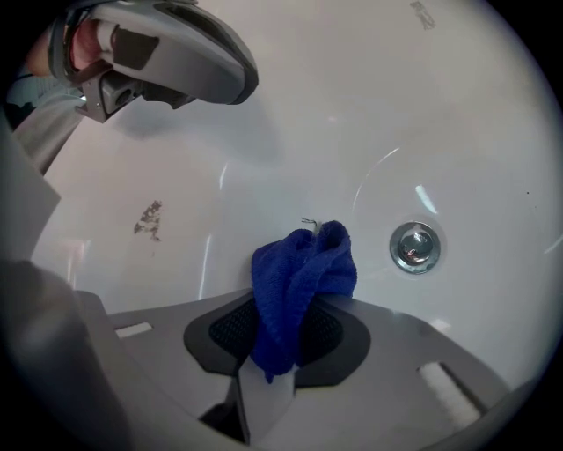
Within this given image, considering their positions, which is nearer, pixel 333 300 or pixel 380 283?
pixel 333 300

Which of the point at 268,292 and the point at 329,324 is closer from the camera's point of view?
the point at 329,324

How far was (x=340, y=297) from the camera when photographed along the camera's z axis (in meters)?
0.08

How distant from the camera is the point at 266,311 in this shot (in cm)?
7.6

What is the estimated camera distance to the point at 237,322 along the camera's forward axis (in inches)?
2.55

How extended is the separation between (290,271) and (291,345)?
5.1 centimetres

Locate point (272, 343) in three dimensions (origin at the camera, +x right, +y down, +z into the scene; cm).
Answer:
(-0.6, 7.8, 7.0)

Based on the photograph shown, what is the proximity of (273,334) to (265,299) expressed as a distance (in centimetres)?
2.3

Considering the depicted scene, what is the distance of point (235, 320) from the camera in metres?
0.06

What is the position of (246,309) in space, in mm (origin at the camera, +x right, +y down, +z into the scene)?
(-22, 54, 74)

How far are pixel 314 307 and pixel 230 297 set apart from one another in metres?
0.06

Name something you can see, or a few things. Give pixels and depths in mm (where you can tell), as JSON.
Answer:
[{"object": "blue cloth", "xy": [297, 285], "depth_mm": 81}, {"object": "drain", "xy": [414, 246]}]

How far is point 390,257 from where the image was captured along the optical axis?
0.15 metres

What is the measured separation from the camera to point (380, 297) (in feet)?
0.46

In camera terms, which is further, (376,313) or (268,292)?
(268,292)

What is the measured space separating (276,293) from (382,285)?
15.9 cm

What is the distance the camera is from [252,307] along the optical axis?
3.15 inches

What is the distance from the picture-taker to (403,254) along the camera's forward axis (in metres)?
0.14
